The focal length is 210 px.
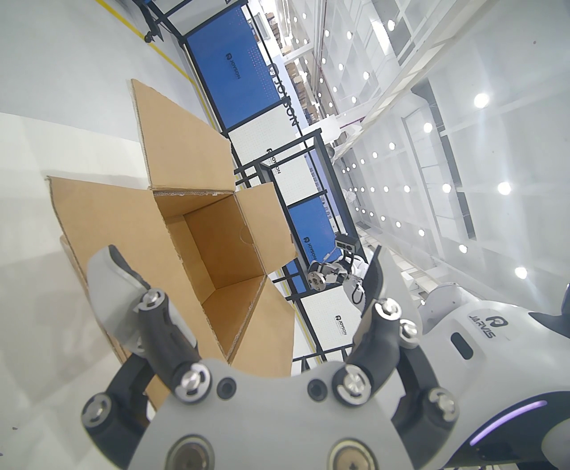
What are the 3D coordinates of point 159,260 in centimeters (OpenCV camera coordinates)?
(-10.2, 1.9, 19.0)

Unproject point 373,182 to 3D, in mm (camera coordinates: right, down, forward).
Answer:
(3103, -1724, 6457)

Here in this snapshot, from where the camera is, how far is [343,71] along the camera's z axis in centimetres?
531.8

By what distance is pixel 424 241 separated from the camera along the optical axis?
5758 mm

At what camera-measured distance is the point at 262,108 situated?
296.9 centimetres

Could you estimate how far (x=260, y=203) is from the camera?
1.880ft

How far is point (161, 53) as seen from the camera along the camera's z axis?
2.244 metres

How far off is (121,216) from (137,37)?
9.510 feet

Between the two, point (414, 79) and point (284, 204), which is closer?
point (284, 204)

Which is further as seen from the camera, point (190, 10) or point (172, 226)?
point (190, 10)

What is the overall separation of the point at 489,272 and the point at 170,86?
21.390 feet

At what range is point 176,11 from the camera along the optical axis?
92.66 inches

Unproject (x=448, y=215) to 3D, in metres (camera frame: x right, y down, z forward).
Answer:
(4.061, -0.551, 4.759)

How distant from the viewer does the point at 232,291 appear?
51.4 centimetres

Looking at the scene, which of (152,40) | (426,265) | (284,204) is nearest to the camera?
(284,204)

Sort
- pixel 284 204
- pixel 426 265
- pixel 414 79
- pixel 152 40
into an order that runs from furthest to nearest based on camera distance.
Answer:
pixel 426 265 > pixel 414 79 > pixel 152 40 > pixel 284 204

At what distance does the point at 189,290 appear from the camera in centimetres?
22.1

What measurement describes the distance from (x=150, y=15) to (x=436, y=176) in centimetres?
570.9

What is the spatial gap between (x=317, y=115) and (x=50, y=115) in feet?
20.125

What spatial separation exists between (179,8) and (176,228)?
126.68 inches

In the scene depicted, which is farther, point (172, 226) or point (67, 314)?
point (172, 226)

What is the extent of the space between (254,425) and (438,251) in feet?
22.294

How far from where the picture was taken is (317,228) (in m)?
3.263
